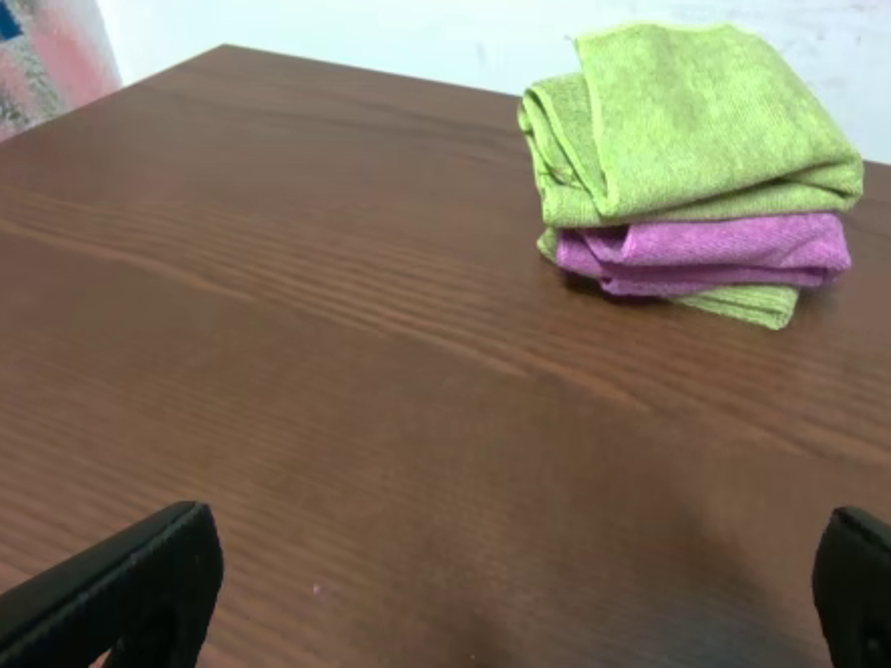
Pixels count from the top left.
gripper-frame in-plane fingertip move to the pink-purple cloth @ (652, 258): 0.070 m to the right / 0.049 m down
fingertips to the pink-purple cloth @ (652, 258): 0.246 m
